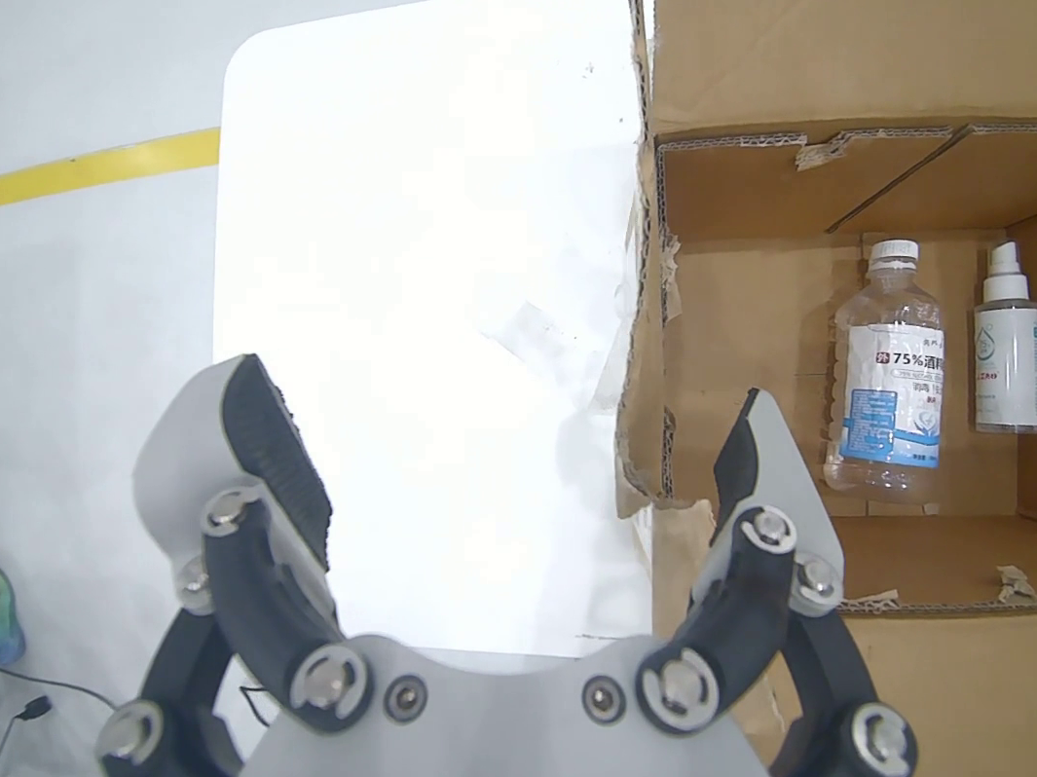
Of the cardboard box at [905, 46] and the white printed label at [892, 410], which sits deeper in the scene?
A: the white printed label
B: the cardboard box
A
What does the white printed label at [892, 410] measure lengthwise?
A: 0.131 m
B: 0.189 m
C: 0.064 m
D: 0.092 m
D
